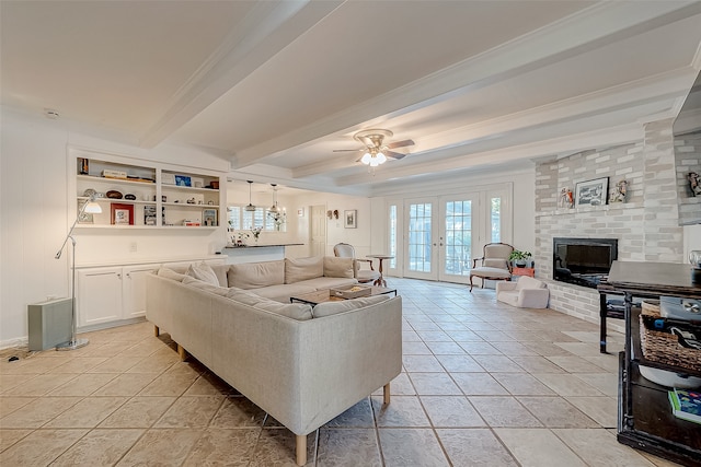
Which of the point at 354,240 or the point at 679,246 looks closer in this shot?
the point at 679,246

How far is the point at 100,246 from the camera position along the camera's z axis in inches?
150

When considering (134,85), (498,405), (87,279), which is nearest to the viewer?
(498,405)

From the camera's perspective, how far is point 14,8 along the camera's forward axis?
5.66 ft

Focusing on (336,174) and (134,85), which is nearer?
(134,85)

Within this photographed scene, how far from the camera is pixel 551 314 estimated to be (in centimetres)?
433

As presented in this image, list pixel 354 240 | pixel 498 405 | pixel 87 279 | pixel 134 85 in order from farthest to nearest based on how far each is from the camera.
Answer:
pixel 354 240
pixel 87 279
pixel 134 85
pixel 498 405

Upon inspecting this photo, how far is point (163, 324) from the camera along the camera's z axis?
9.80 ft

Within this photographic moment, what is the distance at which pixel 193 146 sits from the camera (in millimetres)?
4375

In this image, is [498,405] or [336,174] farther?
[336,174]

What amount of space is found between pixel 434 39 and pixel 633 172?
3556 mm

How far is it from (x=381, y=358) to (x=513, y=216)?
16.6ft

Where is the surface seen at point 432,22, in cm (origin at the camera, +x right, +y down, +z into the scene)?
(49, -127, 179)

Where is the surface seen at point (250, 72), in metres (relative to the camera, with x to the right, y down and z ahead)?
(-0.69, -1.11, 2.05)

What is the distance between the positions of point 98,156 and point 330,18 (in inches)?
143

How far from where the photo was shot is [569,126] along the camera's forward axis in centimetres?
356

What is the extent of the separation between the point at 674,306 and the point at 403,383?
192 centimetres

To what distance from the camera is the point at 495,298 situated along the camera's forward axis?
17.1 ft

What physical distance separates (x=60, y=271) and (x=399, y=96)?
4198mm

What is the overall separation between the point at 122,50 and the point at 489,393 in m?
3.67

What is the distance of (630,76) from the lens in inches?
94.7

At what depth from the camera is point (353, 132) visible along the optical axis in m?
3.63

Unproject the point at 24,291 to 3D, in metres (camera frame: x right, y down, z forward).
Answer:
(-3.51, 0.63, 3.21)
